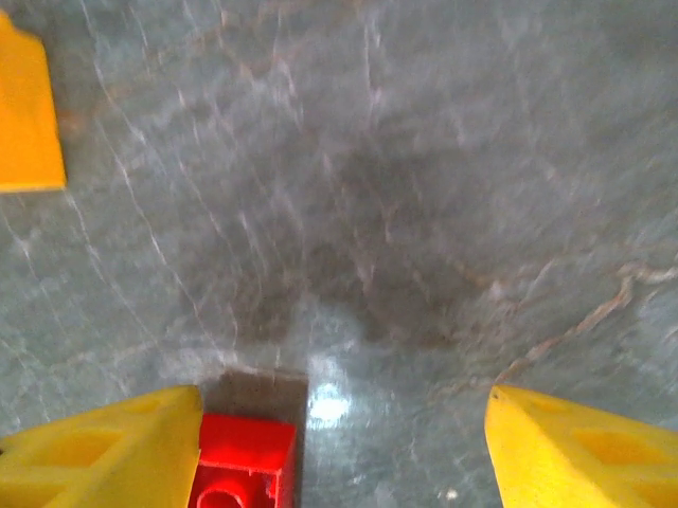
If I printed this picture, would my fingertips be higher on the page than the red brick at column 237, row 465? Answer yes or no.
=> yes
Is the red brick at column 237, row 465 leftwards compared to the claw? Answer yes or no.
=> yes
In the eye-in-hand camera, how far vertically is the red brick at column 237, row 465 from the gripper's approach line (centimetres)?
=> down by 2.3
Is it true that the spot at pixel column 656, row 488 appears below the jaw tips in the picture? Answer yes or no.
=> yes
